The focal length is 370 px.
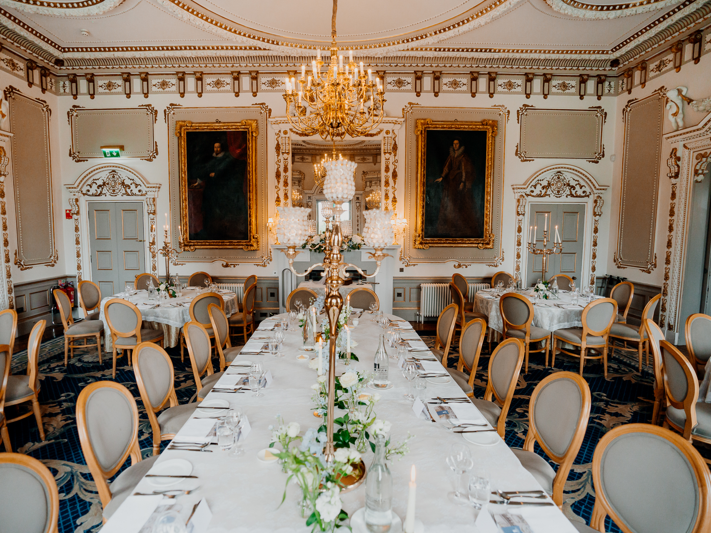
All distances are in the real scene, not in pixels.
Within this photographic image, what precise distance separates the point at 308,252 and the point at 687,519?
19.7 feet

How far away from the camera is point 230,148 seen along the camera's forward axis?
22.4ft

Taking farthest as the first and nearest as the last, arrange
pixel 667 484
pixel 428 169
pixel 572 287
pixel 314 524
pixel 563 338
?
pixel 428 169, pixel 572 287, pixel 563 338, pixel 667 484, pixel 314 524

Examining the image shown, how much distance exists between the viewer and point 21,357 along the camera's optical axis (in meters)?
5.01

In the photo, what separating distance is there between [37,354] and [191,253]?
4215mm

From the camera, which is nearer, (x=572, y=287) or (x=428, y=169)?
(x=572, y=287)

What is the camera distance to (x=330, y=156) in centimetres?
681

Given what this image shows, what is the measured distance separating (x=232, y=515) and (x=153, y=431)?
1278 mm

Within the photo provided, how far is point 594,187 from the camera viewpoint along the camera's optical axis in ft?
23.6

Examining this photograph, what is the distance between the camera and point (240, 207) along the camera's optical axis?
6925 mm

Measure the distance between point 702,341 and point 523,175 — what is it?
4332 millimetres

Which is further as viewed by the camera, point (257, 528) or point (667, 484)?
point (667, 484)

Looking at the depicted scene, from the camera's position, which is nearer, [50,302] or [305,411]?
[305,411]

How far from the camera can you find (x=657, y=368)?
3086 millimetres

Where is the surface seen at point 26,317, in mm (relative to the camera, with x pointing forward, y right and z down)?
(6096, -5593, 874)

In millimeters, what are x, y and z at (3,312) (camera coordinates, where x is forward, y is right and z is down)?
(3279, -3230, 418)

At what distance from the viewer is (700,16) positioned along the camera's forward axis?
536cm

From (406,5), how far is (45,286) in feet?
24.6

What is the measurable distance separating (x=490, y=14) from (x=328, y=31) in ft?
7.71

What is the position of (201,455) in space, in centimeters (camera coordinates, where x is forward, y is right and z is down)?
(156, -66, 81)

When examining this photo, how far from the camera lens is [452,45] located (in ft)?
20.4

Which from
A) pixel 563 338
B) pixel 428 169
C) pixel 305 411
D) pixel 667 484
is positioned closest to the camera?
pixel 667 484

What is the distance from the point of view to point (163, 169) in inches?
271
